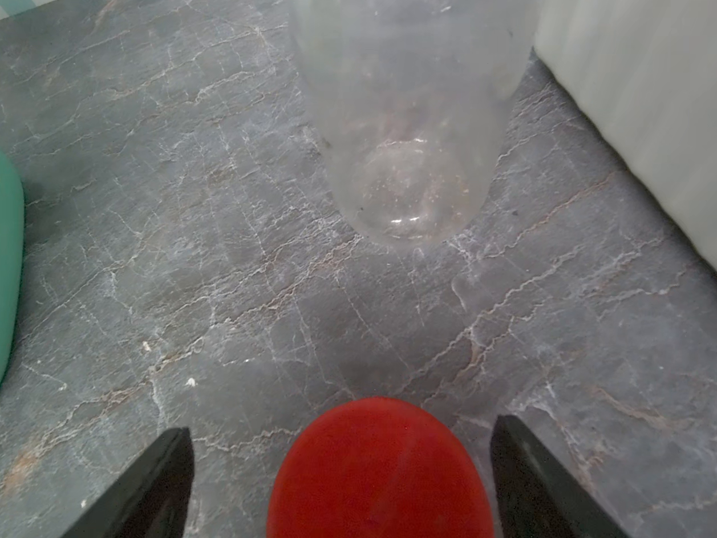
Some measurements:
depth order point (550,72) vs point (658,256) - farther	point (550,72)
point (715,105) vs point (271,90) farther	point (271,90)
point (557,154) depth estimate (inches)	8
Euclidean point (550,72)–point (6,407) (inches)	12
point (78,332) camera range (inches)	7
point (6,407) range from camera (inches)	7
